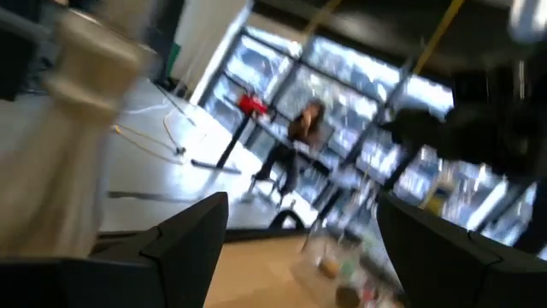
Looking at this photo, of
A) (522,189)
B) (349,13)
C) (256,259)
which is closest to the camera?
(522,189)

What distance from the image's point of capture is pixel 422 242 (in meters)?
0.077

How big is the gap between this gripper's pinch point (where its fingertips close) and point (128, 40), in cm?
9.9

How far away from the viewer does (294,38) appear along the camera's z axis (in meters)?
4.282

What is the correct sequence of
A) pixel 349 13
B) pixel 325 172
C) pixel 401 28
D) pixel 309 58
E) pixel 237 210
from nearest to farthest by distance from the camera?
pixel 325 172, pixel 237 210, pixel 401 28, pixel 349 13, pixel 309 58

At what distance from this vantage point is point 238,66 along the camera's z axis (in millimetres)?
4872

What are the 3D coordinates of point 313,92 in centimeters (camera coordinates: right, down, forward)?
(54.6, -94.2, 407.6)

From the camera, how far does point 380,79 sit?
354.2 centimetres

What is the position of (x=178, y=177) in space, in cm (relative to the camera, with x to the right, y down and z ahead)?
(-88.8, 18.7, 250.5)

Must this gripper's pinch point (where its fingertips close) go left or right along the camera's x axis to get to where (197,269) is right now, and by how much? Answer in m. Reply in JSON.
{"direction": "left", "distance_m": 0.032}

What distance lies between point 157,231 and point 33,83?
2.978m

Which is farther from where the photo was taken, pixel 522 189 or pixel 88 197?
pixel 522 189

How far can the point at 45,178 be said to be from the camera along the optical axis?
0.414ft

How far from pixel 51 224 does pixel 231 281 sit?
0.323m

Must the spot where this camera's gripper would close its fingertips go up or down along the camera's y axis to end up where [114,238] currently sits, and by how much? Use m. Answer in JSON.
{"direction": "down", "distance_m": 0.081}

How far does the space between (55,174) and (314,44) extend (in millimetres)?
4341

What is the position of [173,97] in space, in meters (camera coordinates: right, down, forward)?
(-1.757, -1.003, 4.702)

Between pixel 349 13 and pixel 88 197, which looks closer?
pixel 88 197

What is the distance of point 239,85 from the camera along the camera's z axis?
15.848 feet

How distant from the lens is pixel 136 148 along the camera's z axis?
2.514m

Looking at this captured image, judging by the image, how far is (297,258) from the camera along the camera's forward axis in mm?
588

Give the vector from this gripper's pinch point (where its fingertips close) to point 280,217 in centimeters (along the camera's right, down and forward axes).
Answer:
(0.2, 13.7, 60.0)

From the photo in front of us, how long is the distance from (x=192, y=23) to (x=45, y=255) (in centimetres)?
517.9

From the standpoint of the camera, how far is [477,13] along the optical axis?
2.864 meters

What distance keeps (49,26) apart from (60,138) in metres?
2.973

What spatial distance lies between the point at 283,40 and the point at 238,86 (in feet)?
3.610
